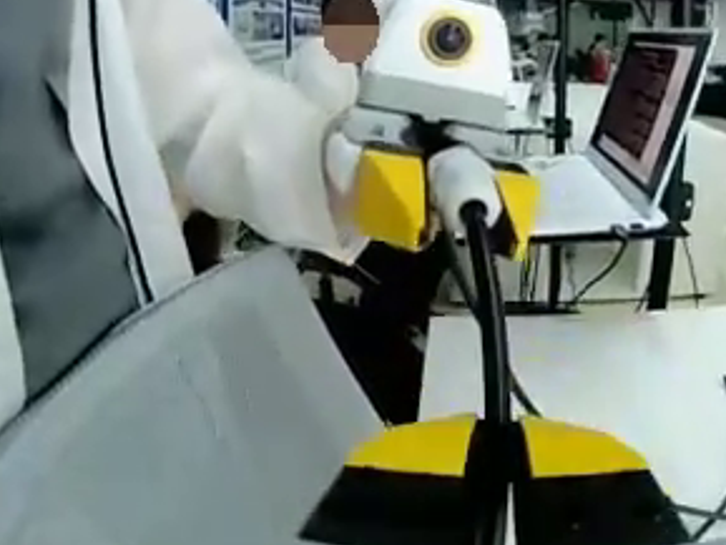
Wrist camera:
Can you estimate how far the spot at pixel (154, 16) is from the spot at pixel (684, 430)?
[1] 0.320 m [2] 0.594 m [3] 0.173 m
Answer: 2
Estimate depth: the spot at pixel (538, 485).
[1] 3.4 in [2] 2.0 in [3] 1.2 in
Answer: 1
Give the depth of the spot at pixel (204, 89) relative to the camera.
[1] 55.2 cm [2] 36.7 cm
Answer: 2
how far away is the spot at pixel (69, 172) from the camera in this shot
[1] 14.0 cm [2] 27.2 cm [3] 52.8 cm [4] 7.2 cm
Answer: 2
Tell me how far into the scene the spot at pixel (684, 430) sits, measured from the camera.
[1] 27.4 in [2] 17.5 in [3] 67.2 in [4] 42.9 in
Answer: 2
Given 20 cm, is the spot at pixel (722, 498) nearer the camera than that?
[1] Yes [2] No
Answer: 2
